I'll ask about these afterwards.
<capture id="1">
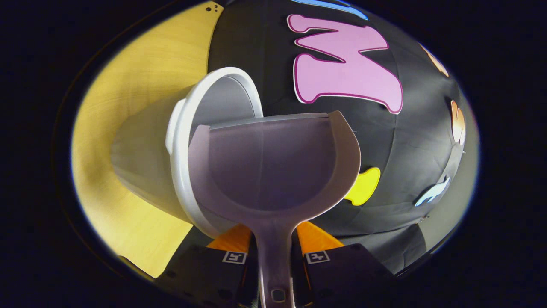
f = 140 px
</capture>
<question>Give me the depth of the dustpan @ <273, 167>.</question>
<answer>Around 15.5 cm.</answer>
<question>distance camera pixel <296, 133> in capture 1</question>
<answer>Around 16.1 cm.</answer>
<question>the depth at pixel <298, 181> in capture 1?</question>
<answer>Around 14.7 cm.</answer>
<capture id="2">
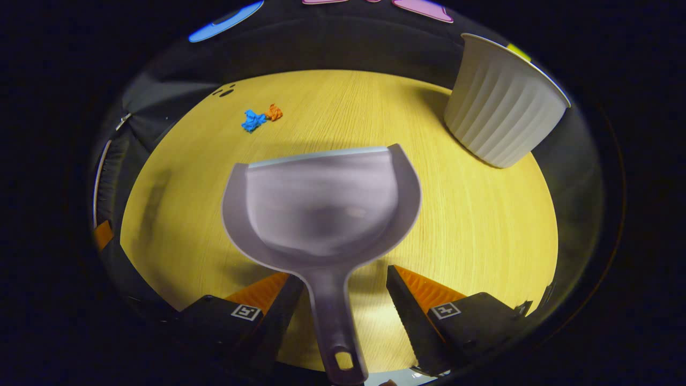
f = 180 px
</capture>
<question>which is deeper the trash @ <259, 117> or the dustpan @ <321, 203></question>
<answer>The trash.</answer>
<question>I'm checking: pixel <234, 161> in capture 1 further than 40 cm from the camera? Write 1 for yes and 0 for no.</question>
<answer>0</answer>
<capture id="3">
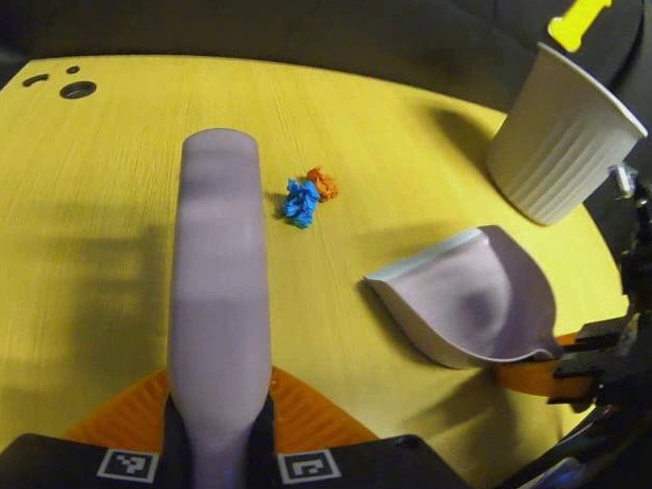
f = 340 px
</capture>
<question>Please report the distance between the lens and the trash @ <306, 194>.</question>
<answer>Around 30.7 cm.</answer>
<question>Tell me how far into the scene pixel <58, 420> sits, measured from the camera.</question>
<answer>Around 14.7 cm.</answer>
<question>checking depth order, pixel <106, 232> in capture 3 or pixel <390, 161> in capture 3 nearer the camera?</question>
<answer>Pixel <106, 232> in capture 3.</answer>
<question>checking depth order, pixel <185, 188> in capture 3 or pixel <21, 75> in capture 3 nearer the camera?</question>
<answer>Pixel <185, 188> in capture 3.</answer>
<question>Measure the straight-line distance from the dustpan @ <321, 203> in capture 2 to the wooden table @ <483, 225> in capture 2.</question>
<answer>Around 20.6 cm.</answer>
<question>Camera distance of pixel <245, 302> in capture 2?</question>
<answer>Around 7.6 cm.</answer>
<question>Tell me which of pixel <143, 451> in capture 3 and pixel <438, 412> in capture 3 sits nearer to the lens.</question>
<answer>Pixel <143, 451> in capture 3.</answer>
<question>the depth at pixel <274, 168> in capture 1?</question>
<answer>Around 15.5 cm.</answer>
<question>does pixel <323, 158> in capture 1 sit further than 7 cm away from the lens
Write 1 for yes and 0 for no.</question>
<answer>1</answer>
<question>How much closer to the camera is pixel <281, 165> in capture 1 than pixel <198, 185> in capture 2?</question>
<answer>4.6 cm.</answer>
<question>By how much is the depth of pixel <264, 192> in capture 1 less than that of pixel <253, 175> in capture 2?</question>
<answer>3.8 cm.</answer>
